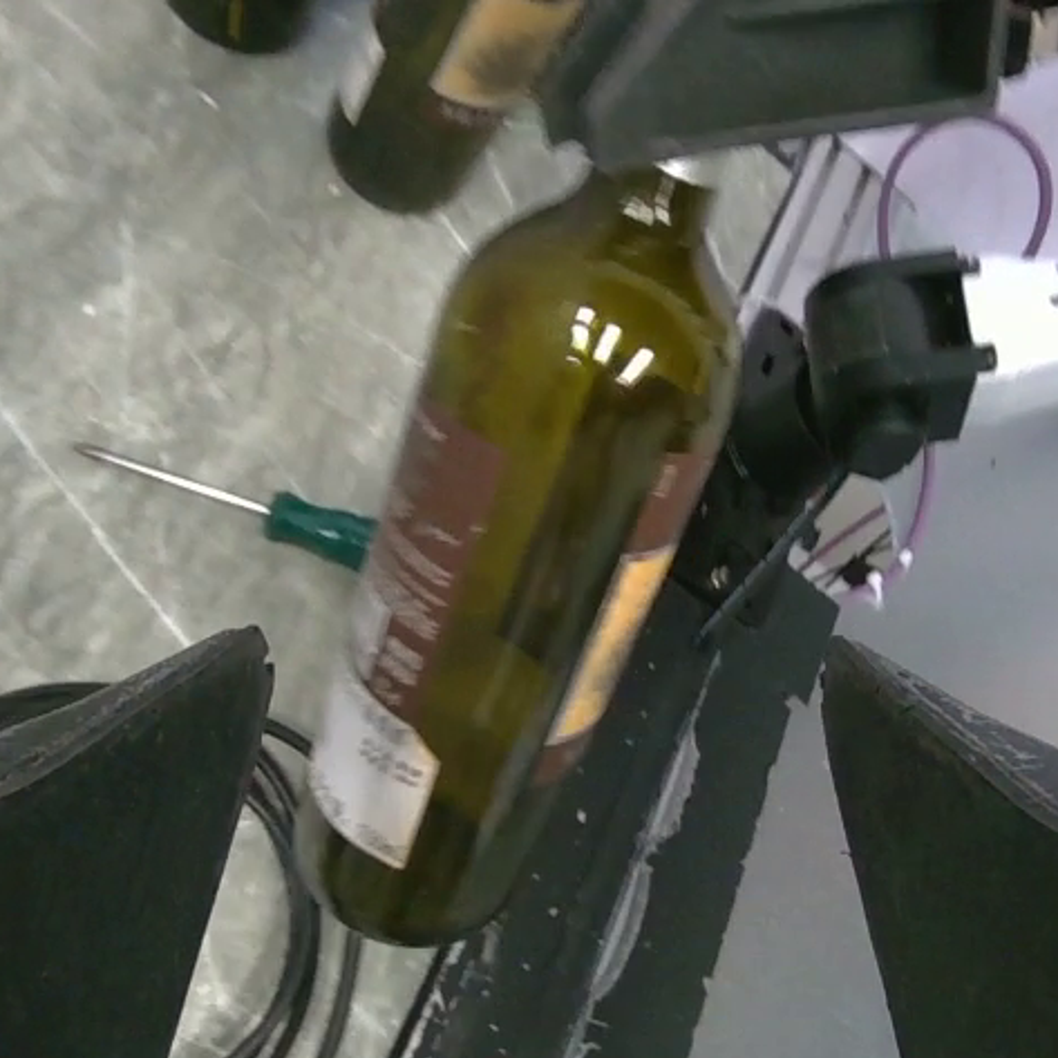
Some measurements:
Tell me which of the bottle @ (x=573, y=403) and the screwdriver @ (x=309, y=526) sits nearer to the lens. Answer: bottle
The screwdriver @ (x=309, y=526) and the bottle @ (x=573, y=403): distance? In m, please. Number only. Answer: 0.213
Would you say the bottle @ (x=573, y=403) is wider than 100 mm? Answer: No.
